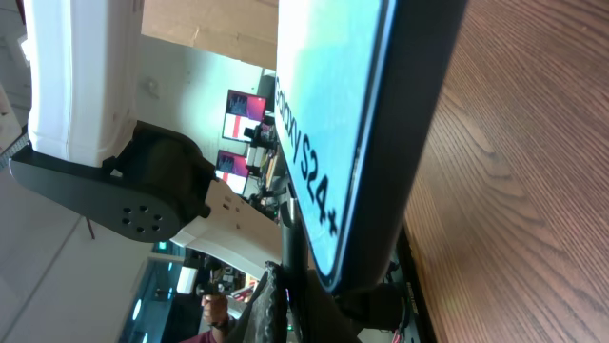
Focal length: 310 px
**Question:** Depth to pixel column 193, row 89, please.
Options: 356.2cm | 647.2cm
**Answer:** 356.2cm

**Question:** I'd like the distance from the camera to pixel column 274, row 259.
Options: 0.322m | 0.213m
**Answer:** 0.322m

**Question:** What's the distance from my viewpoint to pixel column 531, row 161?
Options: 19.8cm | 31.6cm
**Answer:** 31.6cm

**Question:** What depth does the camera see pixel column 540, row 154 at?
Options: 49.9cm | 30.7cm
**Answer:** 30.7cm

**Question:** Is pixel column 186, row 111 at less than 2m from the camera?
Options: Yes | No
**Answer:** No

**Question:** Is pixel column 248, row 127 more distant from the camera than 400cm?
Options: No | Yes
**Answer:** No

